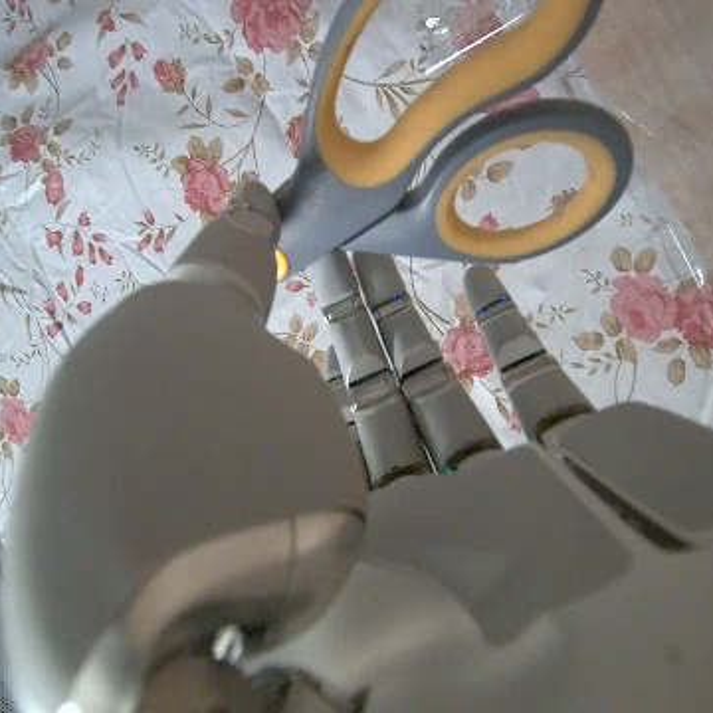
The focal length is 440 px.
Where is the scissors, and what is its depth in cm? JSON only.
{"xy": [353, 204], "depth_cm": 12.6}
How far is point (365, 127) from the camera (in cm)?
46.5
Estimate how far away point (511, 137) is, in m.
0.107
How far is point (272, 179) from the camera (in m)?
0.487
